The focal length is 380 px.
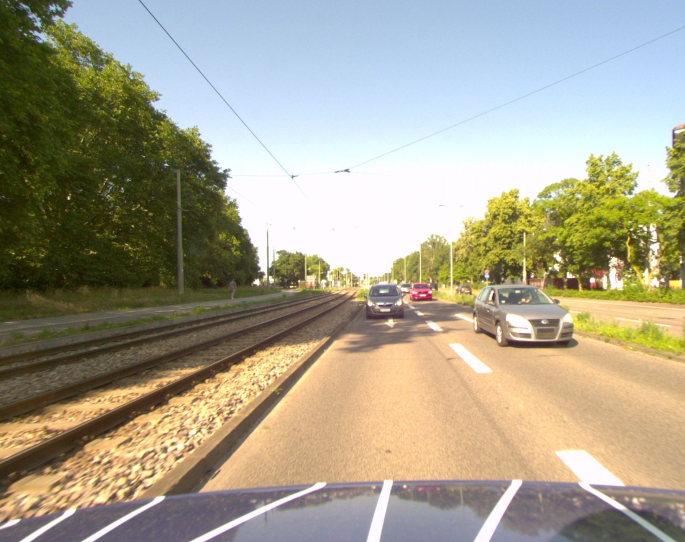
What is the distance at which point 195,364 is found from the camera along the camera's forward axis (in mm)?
8147

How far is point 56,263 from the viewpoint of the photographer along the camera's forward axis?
97.3 feet

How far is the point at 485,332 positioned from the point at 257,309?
59.7 feet

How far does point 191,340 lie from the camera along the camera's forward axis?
1109 centimetres

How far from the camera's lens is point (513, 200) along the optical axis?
58565mm

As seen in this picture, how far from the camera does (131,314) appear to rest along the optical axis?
61.6ft

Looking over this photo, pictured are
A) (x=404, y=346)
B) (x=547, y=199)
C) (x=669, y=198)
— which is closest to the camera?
(x=404, y=346)

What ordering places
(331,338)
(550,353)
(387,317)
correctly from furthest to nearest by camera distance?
(387,317), (331,338), (550,353)

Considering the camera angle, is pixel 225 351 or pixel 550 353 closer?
pixel 550 353

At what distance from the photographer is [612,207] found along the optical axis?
86.9 ft

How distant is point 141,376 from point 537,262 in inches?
2537

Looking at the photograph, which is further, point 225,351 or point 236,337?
point 236,337

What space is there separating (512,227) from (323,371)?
64.0m

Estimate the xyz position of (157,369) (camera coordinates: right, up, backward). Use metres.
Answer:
(-3.38, -1.86, -7.51)

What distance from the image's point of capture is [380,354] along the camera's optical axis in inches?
337

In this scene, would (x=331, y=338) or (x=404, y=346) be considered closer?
(x=404, y=346)

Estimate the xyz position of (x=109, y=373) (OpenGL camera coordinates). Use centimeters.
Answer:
(-415, -188, -742)

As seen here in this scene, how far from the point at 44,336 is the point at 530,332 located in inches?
491

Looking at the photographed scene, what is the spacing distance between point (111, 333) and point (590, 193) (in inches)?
1335

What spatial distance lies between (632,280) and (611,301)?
18.7 feet

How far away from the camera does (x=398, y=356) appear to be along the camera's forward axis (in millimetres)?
8491

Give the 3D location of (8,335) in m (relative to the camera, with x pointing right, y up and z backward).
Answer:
(-9.09, -1.85, -11.75)

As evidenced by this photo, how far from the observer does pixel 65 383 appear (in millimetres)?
6684
